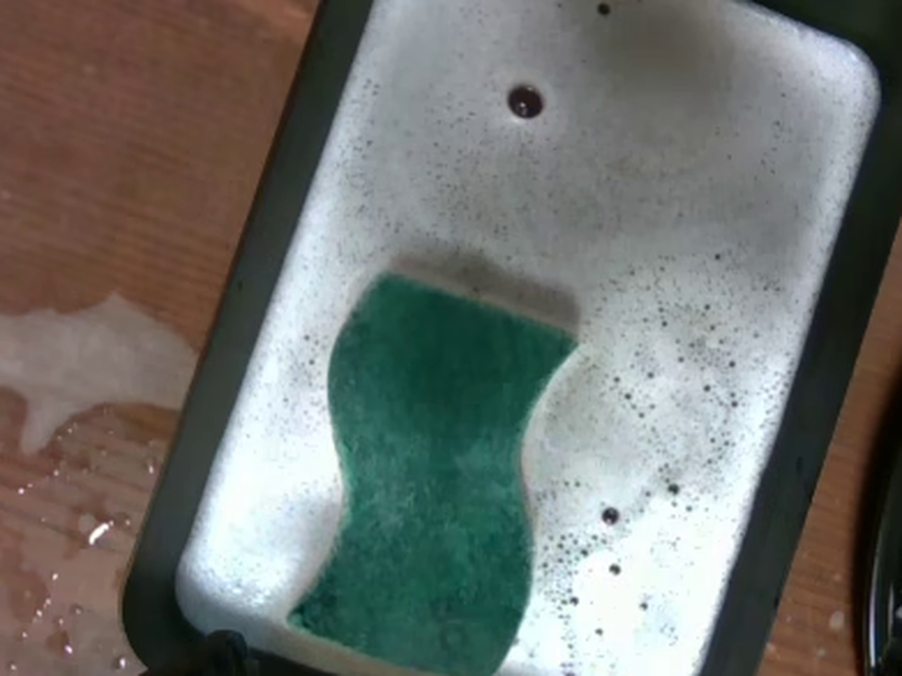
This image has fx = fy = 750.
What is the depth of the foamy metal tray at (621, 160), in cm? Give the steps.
Real size ≈ 19.9 cm
Opposite edges: (243, 244), (831, 429)
Size in the image = √((831 − 243)² + (429 − 244)²) = 616 px
Distance from the camera = focal length × real size ÷ size in the image = 750 × 19.9 ÷ 616 = 24.2 cm
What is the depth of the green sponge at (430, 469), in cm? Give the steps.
Real size ≈ 12.1 cm
Opposite edges: (395, 664), (461, 298)
Size in the image = √((461 − 395)² + (664 − 298)²) = 372 px
Distance from the camera = focal length × real size ÷ size in the image = 750 × 12.1 ÷ 372 = 24.4 cm
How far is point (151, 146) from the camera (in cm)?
24.2
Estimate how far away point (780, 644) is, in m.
0.276
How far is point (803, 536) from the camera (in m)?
0.276
